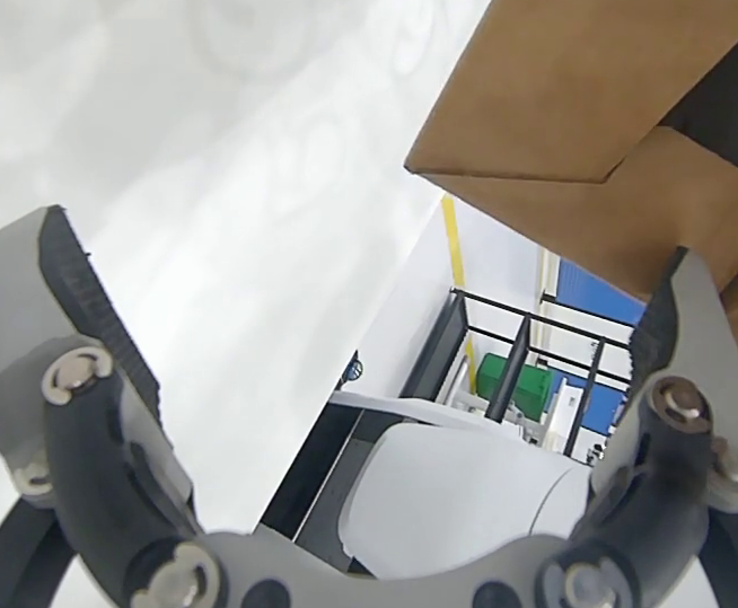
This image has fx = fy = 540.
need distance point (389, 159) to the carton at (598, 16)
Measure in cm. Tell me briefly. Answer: The segment joining point (389, 159) and the carton at (598, 16) has a length of 30.8 centimetres.
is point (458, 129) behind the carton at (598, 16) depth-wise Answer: yes
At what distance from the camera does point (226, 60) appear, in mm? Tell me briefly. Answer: The distance from the camera to point (226, 60) is 211 millimetres.
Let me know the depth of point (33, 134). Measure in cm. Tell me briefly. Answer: The camera sees point (33, 134) at a depth of 15.5 centimetres.
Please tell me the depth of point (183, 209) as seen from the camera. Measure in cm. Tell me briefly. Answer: Along the camera's viewing axis, point (183, 209) is 22.1 centimetres out.
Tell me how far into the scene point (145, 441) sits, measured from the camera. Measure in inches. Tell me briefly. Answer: The distance from the camera to point (145, 441) is 3.4 inches.
